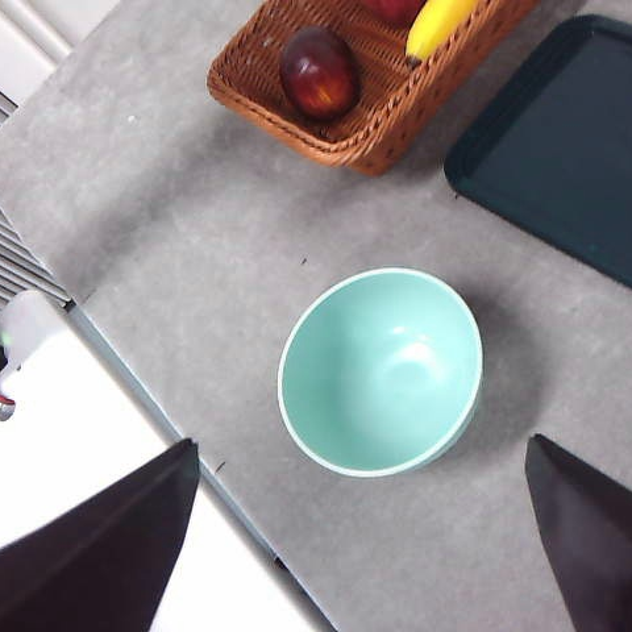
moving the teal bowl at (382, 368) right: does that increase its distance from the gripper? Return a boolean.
True
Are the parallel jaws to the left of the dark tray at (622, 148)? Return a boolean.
True
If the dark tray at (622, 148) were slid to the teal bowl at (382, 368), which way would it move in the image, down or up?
Down.
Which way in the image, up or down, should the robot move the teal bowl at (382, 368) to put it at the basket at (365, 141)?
Up.
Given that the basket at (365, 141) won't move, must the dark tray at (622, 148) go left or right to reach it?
Left.
